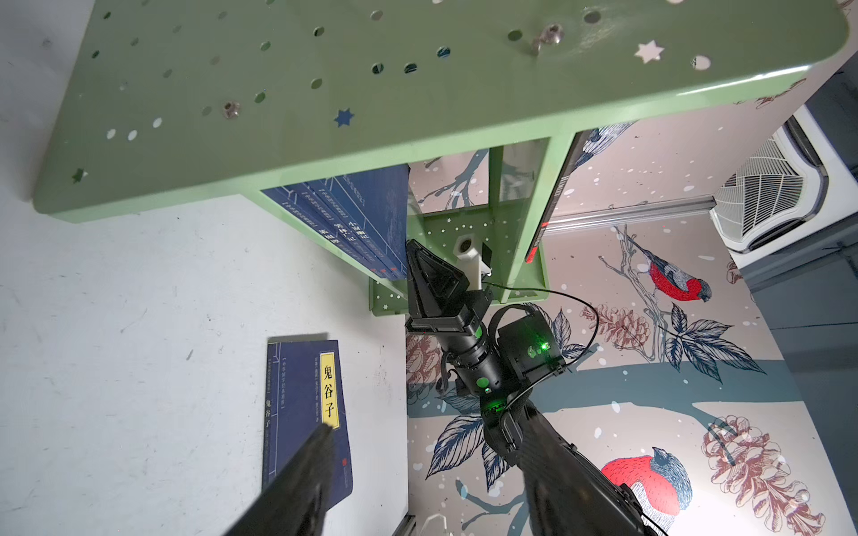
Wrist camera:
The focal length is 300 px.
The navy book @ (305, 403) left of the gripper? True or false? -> true
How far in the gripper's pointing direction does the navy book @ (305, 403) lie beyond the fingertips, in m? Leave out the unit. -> 0.189
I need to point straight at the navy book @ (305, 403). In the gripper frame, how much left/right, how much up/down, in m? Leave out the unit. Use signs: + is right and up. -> -0.142, -0.212
